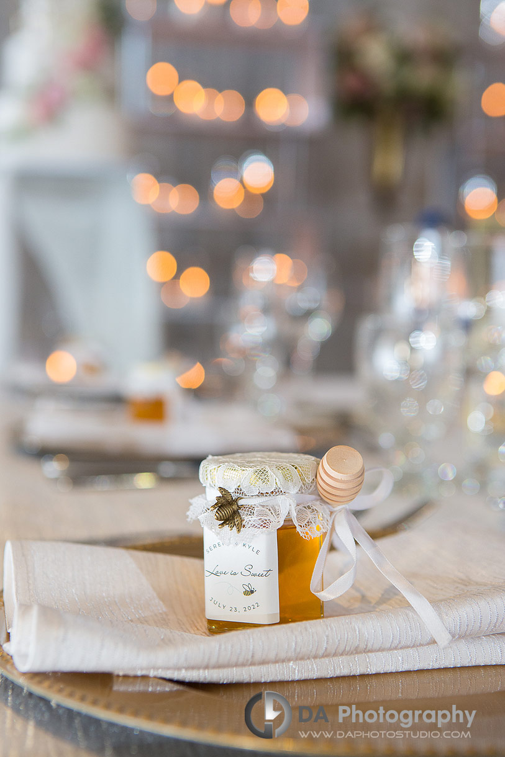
Prompt: Along whichever side is longest, how long is the honey jar at pixel (259, 539)?
Response: approx. 6.7 centimetres

Prompt: Along whichever side is longest, how long is the lace jar cover?
Response: approx. 5.4 centimetres

Prompt: Along whichever side is longest, how long is the brass bee charm?
Response: approx. 1.9 centimetres

Prompt: Tell me how wide the wooden honey dipper is.
Response: approx. 1.8 centimetres

Prompt: I need the width of the honey jar at pixel (259, 539).
Response: approx. 4.6 centimetres

Prompt: how far is the white ribbon at pixel (357, 533) from the honey jar at pixel (259, 539) in real life
Response: approx. 4.5 centimetres

